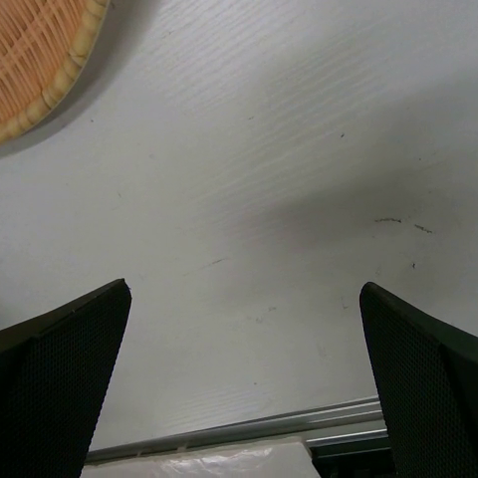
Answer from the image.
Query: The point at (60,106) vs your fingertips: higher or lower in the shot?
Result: higher
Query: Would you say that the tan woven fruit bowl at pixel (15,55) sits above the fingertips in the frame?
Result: yes
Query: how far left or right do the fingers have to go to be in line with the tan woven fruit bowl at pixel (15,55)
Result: 12.6 cm to the left
